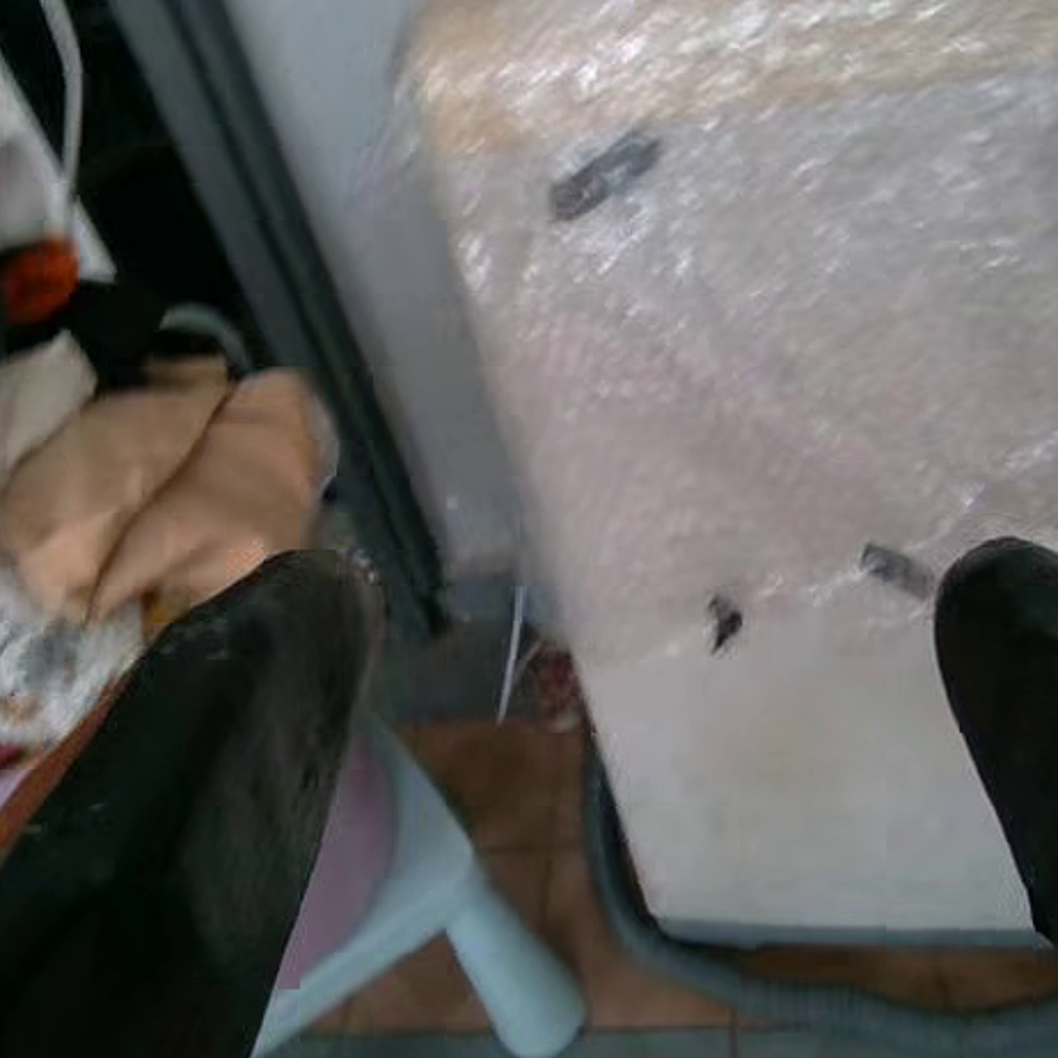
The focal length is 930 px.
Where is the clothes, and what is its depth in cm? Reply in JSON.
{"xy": [115, 507], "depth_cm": 44.5}
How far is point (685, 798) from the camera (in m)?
0.645
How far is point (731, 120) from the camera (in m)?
0.354
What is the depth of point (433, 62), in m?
0.381
